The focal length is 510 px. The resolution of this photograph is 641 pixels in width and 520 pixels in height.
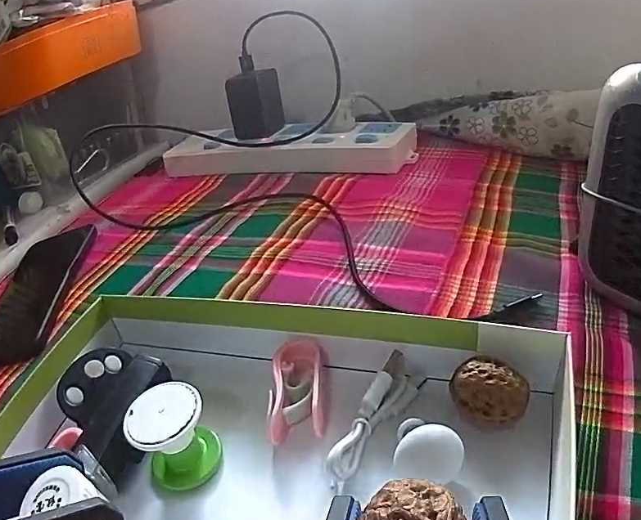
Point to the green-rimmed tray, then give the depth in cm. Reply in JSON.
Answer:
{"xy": [291, 310], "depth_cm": 22.0}

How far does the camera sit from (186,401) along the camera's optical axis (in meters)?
0.18

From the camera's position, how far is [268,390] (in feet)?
0.74

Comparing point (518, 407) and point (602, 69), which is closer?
point (518, 407)

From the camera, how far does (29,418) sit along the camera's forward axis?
211mm

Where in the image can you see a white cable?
[365, 428]

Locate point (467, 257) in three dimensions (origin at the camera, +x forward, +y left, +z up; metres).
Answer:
(0.298, -0.089, 0.003)

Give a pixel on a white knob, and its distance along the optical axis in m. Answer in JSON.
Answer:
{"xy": [431, 450], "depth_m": 0.160}

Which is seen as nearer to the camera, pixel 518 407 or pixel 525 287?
pixel 518 407

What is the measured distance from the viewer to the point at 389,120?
52.5cm

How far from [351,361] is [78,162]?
51.1 centimetres

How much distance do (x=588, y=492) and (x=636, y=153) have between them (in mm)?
154

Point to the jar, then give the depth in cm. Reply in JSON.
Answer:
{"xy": [52, 494], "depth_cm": 11.7}

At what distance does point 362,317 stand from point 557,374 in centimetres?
8.4

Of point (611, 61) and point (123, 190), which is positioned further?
point (123, 190)

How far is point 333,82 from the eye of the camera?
54.5 centimetres

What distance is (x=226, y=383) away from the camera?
0.23 metres

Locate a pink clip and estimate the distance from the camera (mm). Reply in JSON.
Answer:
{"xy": [291, 395], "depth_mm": 205}

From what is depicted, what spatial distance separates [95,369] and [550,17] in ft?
1.54

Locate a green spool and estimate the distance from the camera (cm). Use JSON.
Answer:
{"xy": [173, 438], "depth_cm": 17.1}

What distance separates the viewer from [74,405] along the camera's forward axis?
0.708 ft

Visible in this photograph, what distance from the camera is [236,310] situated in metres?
0.23

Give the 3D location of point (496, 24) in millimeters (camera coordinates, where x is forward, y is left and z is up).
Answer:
(441, -157, 242)
